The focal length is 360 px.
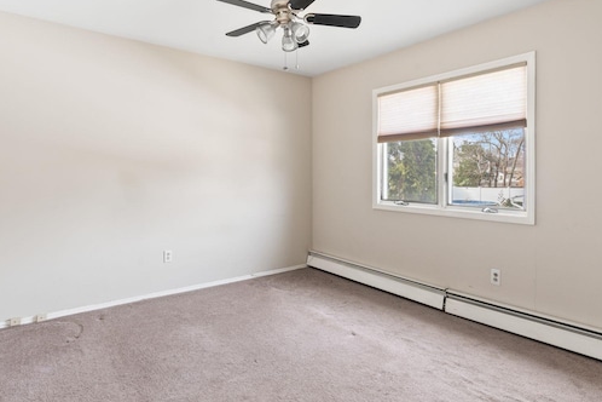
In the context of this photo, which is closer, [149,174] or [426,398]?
[426,398]

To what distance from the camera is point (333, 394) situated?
6.90 feet

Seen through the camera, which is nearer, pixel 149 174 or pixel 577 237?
pixel 577 237

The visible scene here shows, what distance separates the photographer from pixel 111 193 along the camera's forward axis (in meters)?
3.32

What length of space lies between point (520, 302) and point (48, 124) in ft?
13.5

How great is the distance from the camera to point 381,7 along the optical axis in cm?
280

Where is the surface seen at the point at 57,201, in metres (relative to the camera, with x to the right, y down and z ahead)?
(-2.09, 0.00, 3.03)

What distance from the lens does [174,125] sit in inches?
144

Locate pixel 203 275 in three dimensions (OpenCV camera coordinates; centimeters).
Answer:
(-107, 81, 396)

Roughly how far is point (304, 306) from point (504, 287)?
1.70m

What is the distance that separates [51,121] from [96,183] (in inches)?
24.6

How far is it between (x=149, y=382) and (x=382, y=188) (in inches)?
116

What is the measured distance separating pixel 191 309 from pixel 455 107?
3.03 metres

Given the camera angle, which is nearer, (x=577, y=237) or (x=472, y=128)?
(x=577, y=237)

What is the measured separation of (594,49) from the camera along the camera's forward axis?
8.30 feet

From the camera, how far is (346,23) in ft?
7.38

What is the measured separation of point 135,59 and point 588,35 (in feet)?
12.0

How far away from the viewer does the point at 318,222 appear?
485cm

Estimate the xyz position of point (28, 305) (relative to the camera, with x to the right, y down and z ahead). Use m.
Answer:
(-2.25, 0.86, 2.94)

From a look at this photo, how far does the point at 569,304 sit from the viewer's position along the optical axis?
2743 millimetres

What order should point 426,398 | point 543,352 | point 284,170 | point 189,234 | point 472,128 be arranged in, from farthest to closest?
point 284,170
point 189,234
point 472,128
point 543,352
point 426,398

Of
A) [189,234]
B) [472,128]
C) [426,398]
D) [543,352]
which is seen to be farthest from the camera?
[189,234]

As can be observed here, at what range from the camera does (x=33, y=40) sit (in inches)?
112
